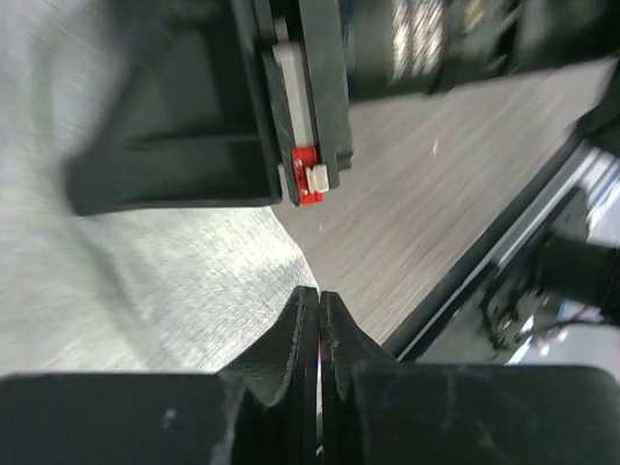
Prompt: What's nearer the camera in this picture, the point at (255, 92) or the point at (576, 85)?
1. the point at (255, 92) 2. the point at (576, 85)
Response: 1. the point at (255, 92)

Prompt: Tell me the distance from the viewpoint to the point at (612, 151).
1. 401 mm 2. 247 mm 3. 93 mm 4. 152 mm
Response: 4. 152 mm

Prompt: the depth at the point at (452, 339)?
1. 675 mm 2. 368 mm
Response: 2. 368 mm

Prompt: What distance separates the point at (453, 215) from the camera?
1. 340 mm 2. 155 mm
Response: 1. 340 mm

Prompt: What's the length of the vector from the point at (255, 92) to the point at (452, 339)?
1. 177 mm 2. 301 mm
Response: 2. 301 mm

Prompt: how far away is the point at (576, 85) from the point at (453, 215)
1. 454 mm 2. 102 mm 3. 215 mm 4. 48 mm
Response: 3. 215 mm

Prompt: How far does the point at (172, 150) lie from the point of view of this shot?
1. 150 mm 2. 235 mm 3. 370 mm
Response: 1. 150 mm

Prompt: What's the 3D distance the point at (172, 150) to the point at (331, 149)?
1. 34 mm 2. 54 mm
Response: 2. 54 mm

